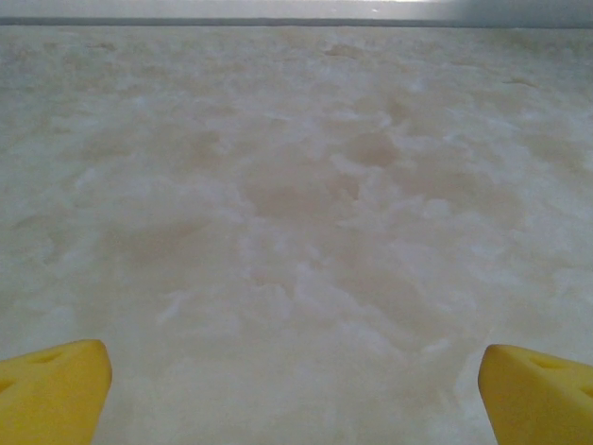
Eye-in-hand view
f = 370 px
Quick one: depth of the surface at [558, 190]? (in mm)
The surface at [558, 190] sits about 235 millimeters away.

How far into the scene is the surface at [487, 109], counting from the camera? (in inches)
Approximately 11.6 inches.

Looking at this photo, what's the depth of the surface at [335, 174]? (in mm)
The camera is 233 millimeters from the surface at [335, 174].

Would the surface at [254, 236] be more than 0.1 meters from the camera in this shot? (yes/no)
yes

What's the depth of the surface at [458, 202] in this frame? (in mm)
223 millimeters or so.

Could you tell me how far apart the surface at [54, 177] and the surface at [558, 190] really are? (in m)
Close to 0.311 meters.

